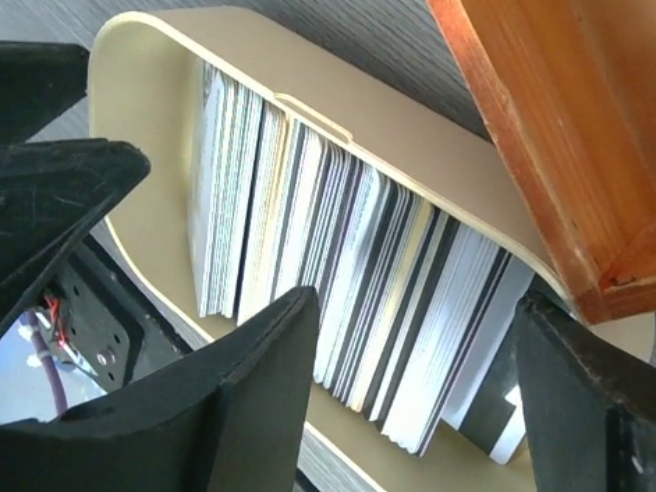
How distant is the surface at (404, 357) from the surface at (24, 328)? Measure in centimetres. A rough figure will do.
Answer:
39 centimetres
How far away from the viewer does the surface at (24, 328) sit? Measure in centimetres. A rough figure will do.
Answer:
47 centimetres
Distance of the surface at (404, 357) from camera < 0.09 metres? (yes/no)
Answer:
no
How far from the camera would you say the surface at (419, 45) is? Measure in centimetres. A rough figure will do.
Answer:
17 centimetres
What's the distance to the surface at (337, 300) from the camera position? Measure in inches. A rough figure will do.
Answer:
7 inches
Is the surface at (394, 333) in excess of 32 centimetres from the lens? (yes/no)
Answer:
no
